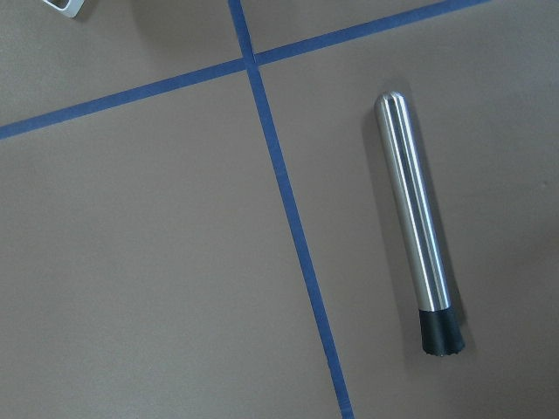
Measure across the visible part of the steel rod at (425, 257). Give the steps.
Physical size: about 21.1 cm
Endpoints: (391, 91), (445, 354)
Size in the image = sqrt((445 - 391)^2 + (354 - 91)^2) = 268 px
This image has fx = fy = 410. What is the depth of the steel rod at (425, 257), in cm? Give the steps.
Depth = focal length * physical size / size in the image = 410 * 21.1 / 268 = 32.3 cm
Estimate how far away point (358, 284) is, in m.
0.339
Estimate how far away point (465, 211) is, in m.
0.335
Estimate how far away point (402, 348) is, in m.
0.342
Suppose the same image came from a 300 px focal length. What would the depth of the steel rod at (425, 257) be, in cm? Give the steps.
Depth = focal length * physical size / size in the image = 300 * 21.1 / 268 = 23.6 cm
